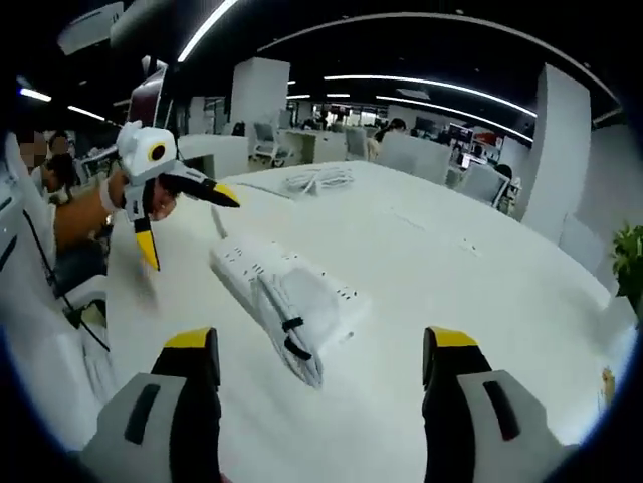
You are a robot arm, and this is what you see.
1. Say the depth of the spot at (268, 141). I need it in meters. No need to be exact.
By my estimate, the spot at (268, 141) is 3.1 m from the camera.
2. How much distance lies between the spot at (433, 94) and the spot at (268, 141), point to point in meters? No need to be exact.
A straight line from the spot at (433, 94) to the spot at (268, 141) would be 4.1 m long.
3. Work out how far the spot at (290, 193) is from the camera's viewpoint. I need it in meters. No need to be exact.
Relative to the camera, the spot at (290, 193) sits at a depth of 0.5 m.
4. Identify whichever of the spot at (184, 329) and the spot at (359, 79) lies farther from the camera.
Of the two, the spot at (184, 329) and the spot at (359, 79), the farther is the spot at (359, 79).
5. Report the depth value at the spot at (370, 124). I need it in meters. No need to be exact.
From where the picture was taken, the spot at (370, 124) is about 4.6 m away.
6. I need to know which of the spot at (433, 94) and the spot at (397, 295) is farther from the camera.
Of the spot at (433, 94) and the spot at (397, 295), the more remote from the camera is the spot at (433, 94).
